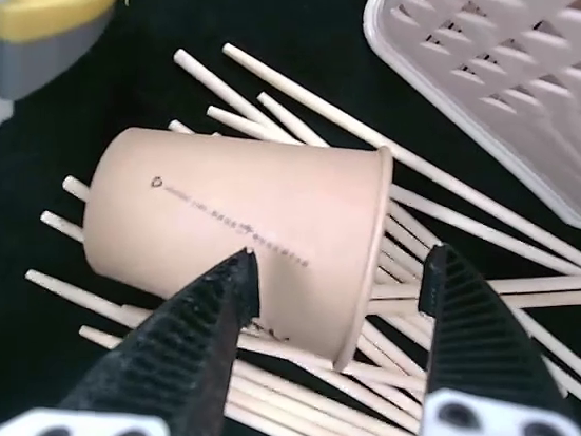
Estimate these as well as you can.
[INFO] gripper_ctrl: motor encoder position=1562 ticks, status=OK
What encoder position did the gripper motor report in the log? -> The gripper motor reported an encoder position of 1562 ticks.
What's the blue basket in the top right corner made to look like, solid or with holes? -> It has holes, but it's white, not blue.
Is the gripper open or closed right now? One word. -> Open
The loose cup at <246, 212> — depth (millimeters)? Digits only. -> 145
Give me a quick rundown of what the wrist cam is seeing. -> A beige paper cup lies on its side on top of a scattered pile of thin wooden sticks, against a dark surface. Two black ridged gripper fingers come in from the bottom. Part of a white perforated plastic item shows at top right, and a blurry yellow and grey object at top left.
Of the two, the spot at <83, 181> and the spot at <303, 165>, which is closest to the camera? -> spot at <303, 165>
